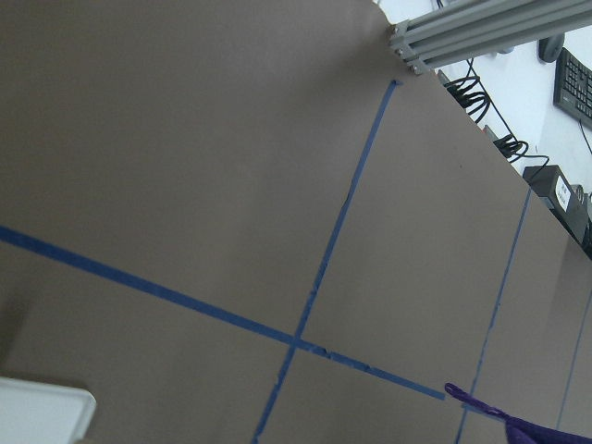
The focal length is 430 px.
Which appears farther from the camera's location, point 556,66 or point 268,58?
point 556,66

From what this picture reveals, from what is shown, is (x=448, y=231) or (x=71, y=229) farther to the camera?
(x=448, y=231)

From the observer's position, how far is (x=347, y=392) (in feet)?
1.693

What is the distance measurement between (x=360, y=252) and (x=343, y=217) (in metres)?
0.051

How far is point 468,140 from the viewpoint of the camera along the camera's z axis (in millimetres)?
653

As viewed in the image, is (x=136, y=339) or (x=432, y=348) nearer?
(x=136, y=339)

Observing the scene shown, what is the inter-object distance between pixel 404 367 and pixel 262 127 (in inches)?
14.80

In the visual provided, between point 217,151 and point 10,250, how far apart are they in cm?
18.1

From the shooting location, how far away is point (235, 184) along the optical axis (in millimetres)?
409

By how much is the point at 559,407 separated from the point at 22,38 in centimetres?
112.0

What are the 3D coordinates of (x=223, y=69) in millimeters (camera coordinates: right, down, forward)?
(-67, -142, 396)

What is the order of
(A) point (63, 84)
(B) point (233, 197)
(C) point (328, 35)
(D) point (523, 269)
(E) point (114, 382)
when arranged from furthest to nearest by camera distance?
(D) point (523, 269) > (C) point (328, 35) > (B) point (233, 197) > (E) point (114, 382) > (A) point (63, 84)

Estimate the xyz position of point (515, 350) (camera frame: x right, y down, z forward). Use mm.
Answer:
(399, 229, 782)

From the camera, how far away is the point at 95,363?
1.112 ft

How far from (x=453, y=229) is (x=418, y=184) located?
0.109 m

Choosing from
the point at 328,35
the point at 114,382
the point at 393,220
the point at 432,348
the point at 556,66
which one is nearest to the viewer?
the point at 114,382

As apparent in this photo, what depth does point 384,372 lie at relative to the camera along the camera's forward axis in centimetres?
55.7

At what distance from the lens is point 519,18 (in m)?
0.426

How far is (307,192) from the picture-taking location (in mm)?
464

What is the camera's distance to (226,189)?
40.3 cm

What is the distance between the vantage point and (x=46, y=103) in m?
0.311

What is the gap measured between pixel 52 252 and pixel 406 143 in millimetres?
425

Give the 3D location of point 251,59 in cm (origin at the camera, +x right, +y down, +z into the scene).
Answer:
(-4.4, -15.9, 41.4)
